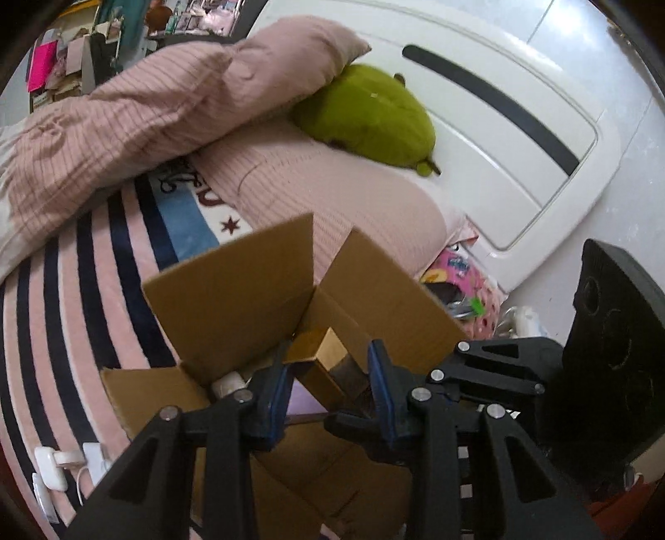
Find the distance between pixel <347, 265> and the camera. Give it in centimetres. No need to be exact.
20 cm or so.

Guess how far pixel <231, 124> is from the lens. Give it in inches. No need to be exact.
14 in from the camera.

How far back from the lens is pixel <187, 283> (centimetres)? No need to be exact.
13 cm.

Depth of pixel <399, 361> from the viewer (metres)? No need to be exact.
It's roughly 0.20 m from the lens.

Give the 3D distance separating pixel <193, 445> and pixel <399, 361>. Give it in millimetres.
Around 173 mm, point to point.

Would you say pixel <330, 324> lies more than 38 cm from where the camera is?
No

